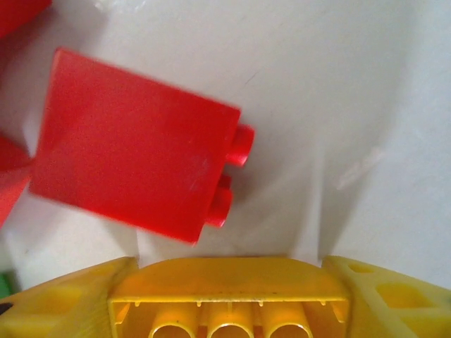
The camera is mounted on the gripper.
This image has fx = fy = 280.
Would the yellow brick at <229, 299> have a smaller row number than the red brick at <134, 169> in an image array where row 0 is the top? -> No
To help someone find the red brick at <134, 169>, should I tell them to look left of the yellow brick at <229, 299> in the image? -> Yes
Suppose the image were accidentally flipped left-to-right. On which side of centre would the red brick at <134, 169> then be, right or left? -> Right
